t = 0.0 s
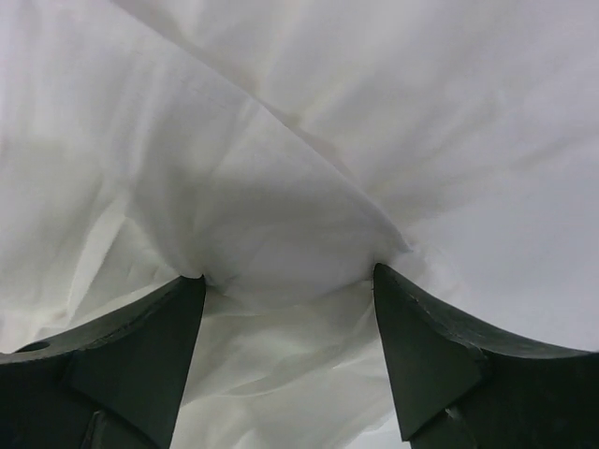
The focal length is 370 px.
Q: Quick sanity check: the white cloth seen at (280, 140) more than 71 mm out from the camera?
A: Yep.
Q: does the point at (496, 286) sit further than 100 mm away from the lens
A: Yep.
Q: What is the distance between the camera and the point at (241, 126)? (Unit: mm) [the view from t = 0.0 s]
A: 127 mm.
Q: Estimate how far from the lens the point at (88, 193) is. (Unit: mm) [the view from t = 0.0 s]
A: 137 mm.
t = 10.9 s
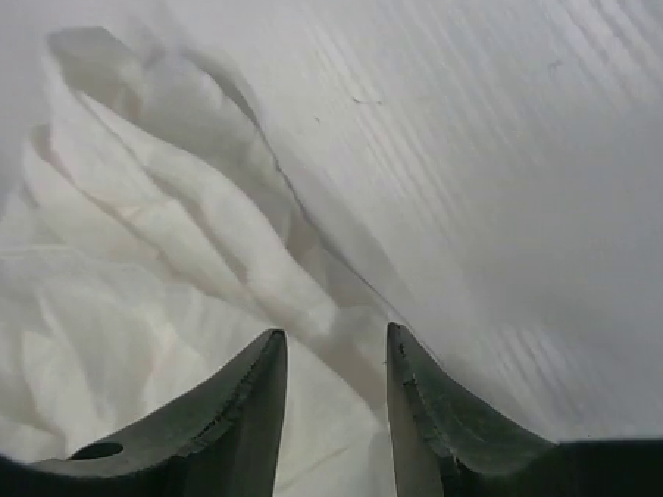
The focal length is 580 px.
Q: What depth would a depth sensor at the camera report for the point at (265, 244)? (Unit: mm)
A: 178 mm.
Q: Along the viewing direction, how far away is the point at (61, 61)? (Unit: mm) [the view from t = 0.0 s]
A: 111 mm.
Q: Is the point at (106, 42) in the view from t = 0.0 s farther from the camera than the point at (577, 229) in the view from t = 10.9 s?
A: Nope.
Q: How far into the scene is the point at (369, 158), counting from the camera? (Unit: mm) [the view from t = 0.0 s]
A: 129 mm.
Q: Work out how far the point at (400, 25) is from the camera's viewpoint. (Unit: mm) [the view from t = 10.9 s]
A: 201 mm.
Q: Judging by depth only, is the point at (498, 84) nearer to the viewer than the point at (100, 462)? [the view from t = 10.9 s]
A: Nope.
